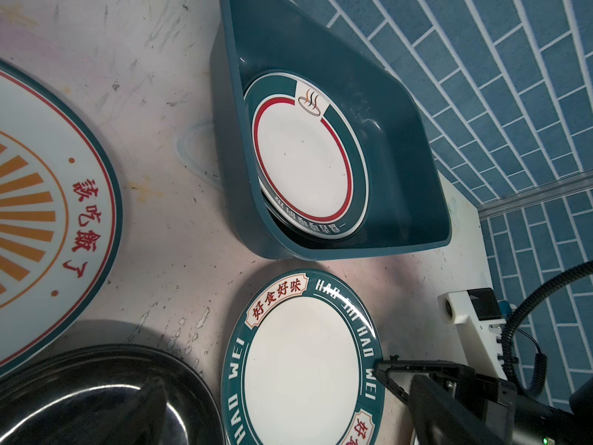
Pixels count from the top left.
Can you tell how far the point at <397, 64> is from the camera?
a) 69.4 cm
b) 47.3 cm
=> b)
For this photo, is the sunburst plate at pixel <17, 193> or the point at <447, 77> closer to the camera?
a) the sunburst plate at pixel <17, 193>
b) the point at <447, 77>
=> a)
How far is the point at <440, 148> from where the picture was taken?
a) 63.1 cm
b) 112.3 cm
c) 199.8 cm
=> a)
